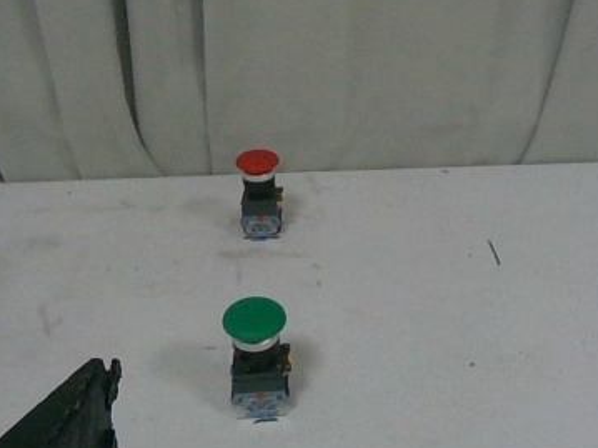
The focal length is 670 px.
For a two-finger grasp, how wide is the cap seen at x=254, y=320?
Somewhere near 35 millimetres.

